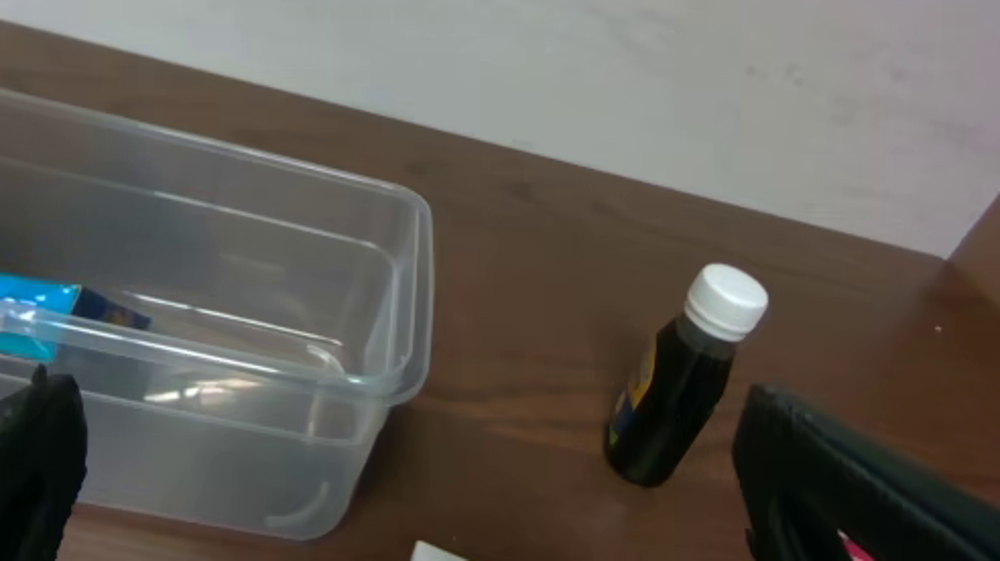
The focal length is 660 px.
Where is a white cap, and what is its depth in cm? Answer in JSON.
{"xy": [728, 295], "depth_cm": 27.8}
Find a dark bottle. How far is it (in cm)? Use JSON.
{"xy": [669, 397], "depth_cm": 29.6}
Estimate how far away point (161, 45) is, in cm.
59.1
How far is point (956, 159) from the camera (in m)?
0.609
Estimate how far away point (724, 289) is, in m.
0.280
